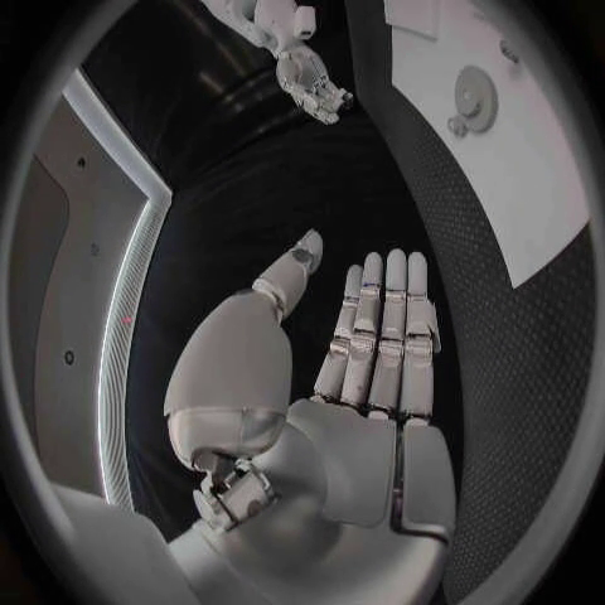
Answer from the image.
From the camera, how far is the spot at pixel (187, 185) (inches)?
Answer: 53.2 in
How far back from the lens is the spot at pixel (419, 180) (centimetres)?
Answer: 25.5 cm
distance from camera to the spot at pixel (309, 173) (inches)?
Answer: 35.6 in
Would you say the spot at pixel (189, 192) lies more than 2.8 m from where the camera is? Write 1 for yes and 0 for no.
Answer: 0
